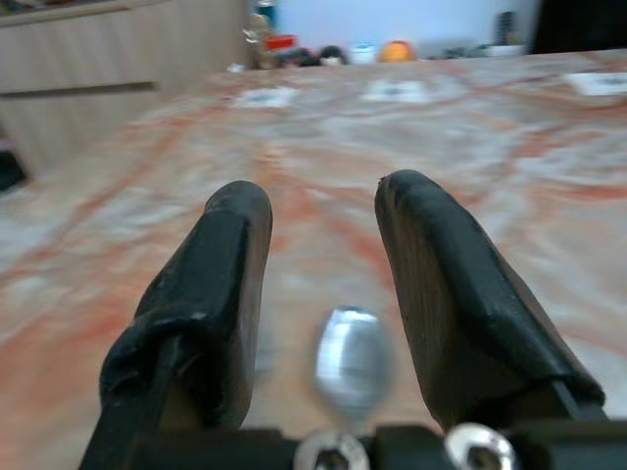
- Find the distance between the spoon bowl and the camera. Use inches. A rough figure will do.
= 7
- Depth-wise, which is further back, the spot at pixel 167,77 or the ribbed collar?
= ribbed collar not visible
